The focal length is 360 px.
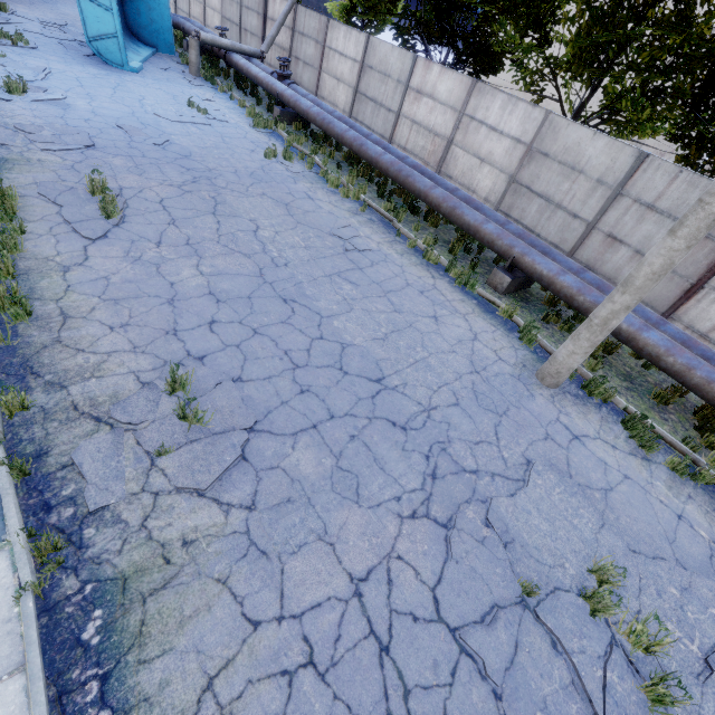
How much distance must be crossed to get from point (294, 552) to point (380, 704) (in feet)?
4.66

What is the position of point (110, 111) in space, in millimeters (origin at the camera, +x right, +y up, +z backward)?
(-7495, 7461, -10828)

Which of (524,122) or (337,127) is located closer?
(524,122)

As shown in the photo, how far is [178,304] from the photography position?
18.9ft

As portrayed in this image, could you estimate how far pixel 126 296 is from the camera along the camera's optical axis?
557 centimetres

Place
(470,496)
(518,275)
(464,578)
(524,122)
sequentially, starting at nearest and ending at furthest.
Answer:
(464,578)
(470,496)
(518,275)
(524,122)

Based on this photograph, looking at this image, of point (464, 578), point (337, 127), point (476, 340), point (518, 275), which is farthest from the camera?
point (337, 127)

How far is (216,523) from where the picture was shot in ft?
12.0

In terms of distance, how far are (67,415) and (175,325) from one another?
188cm

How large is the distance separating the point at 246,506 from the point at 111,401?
6.88 feet

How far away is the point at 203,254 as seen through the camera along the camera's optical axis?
22.8ft

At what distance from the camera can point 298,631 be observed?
324 centimetres

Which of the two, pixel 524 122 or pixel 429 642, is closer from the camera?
pixel 429 642

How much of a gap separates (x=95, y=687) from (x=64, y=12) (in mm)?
29290

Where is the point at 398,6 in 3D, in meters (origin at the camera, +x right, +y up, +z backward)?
(2.42, 20.87, -21.23)

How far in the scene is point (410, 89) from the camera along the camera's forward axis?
527 inches

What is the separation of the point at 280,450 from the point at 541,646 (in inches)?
137

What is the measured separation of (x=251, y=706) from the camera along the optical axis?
282 cm

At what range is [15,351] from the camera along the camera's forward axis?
14.4 feet

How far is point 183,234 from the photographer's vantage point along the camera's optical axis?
725 centimetres

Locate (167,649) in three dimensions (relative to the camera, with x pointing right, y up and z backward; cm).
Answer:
(-155, -238, -291)

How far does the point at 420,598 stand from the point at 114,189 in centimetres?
941
